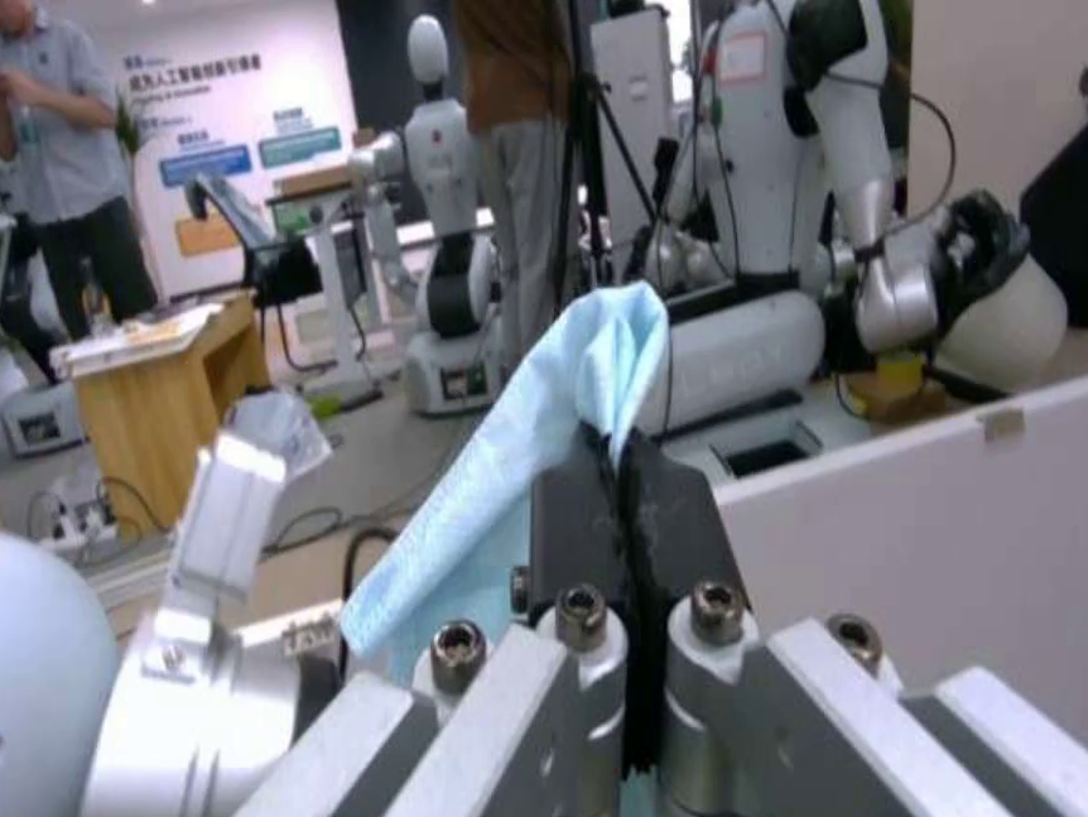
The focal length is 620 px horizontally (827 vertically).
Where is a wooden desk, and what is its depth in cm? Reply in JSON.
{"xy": [167, 380], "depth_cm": 171.3}
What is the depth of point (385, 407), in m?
2.49
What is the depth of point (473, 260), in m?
2.16
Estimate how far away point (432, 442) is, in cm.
208.6
